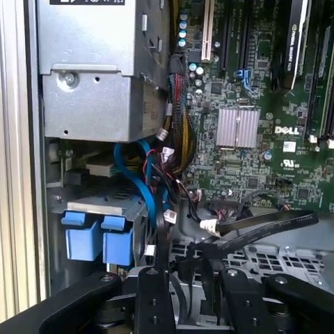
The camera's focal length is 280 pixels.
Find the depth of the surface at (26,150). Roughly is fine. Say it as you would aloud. thirty-eight centimetres
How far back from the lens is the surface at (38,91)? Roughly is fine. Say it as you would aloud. nineteen centimetres
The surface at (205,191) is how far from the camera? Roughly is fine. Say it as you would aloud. thirty-three centimetres
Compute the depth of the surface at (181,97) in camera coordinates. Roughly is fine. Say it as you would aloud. twenty-four centimetres
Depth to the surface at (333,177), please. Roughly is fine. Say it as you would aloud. thirty-one centimetres
